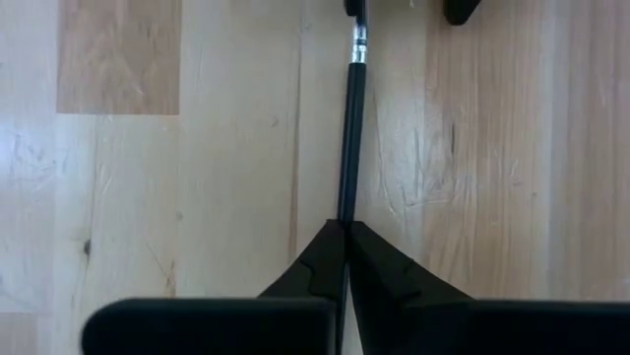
depth of the spot at (83, 247) (cm) = 11.7
the spot at (47, 83) camera range (cm) = 11.7
range delta the spot at (481, 104) minus the spot at (539, 306) (cm) = 7.5
farther from viewpoint the spot at (68, 159) vs the spot at (411, 288) = spot at (68, 159)
sensor-to-spot at (263, 106) distance (cm) = 11.3
